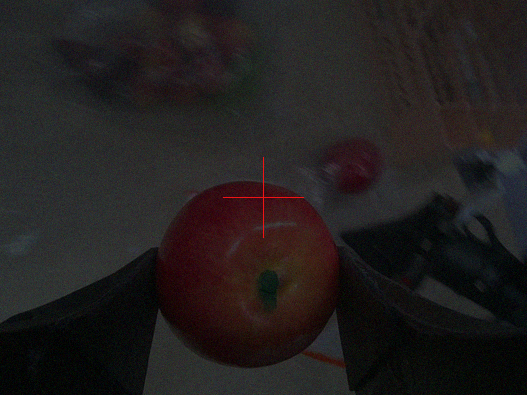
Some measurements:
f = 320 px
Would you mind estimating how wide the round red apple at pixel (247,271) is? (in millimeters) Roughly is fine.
69
